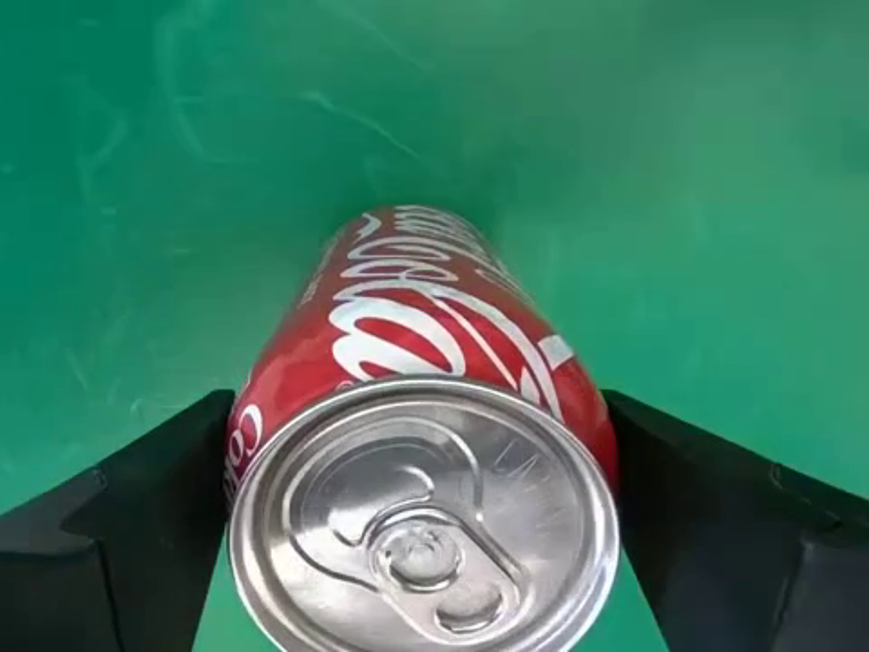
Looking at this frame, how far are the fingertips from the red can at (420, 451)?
2.8 centimetres

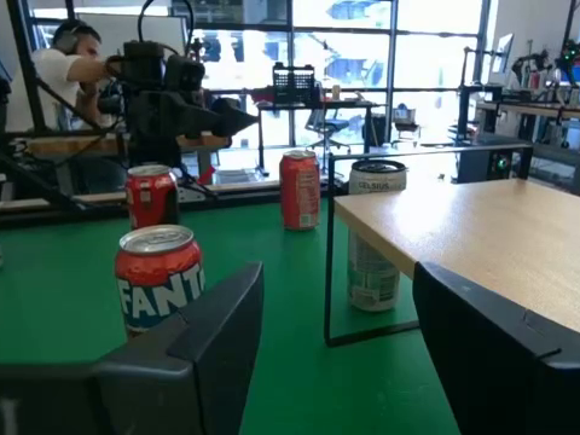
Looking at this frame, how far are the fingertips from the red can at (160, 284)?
22.8 centimetres

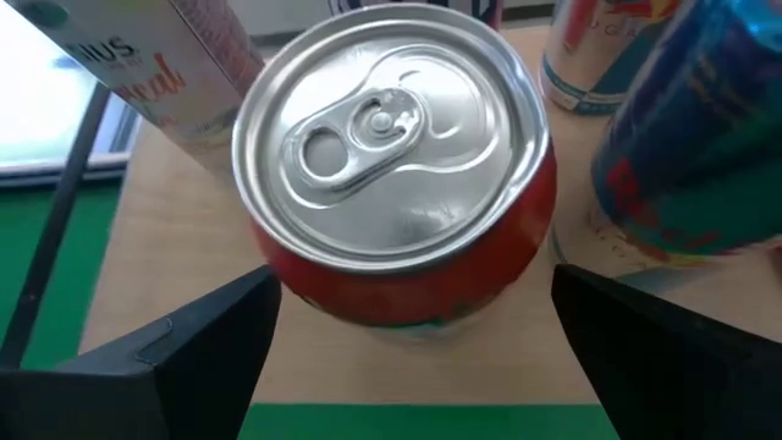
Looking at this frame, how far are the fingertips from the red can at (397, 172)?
4.3 centimetres

